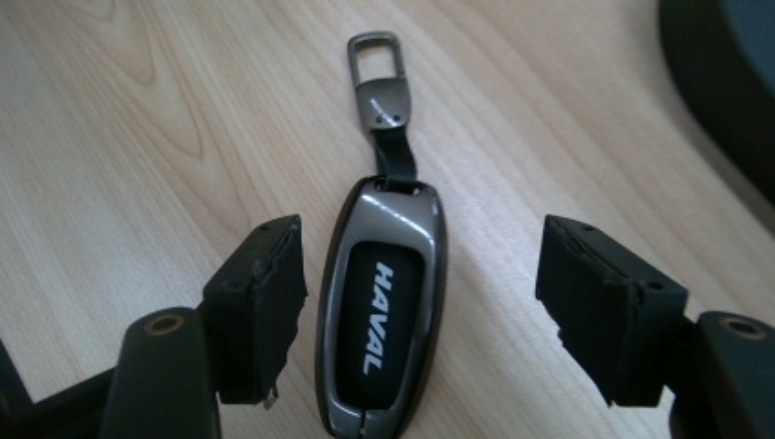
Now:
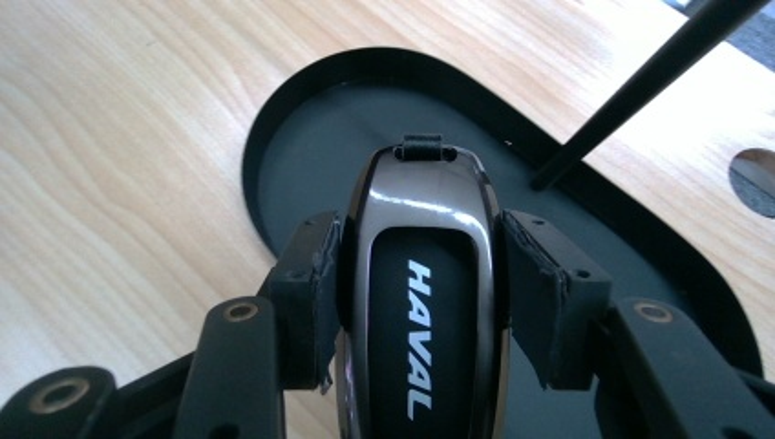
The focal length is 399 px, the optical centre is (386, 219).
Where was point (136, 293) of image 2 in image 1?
[479, 121]
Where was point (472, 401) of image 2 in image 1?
on the gripper
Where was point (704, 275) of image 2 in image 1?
out of view
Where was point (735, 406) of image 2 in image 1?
on the gripper
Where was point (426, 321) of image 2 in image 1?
moved
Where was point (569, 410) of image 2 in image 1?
out of view
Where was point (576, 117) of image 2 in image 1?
out of view
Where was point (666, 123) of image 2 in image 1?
out of view
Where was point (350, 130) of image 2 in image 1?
out of view
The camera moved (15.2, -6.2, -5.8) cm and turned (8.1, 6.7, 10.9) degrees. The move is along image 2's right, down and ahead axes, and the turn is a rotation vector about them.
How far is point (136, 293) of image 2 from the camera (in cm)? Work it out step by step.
In image 1: (479, 121)
Lens distortion: small
Without the rotation = (479, 121) rotated by (-8.1, -6.7, -10.9) degrees = (415, 169)
Parallax in x = 415 − 136 = 279 px
Pixels from centre = 415 − 386 = 29 px
Depth = (focal length × move right − pixels from centre × move ahead) ÷ parallax = (399 × 15.2 − 29 × (-5.8)) ÷ 279 = (6064.8 − (-168.2)) ÷ 279 = 6233 ÷ 279 = 22.3 cm
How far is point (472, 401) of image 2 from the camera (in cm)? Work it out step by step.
In image 1: it moves with the camera, so can't triangulate
Estimated depth ≈ 8.2 cm
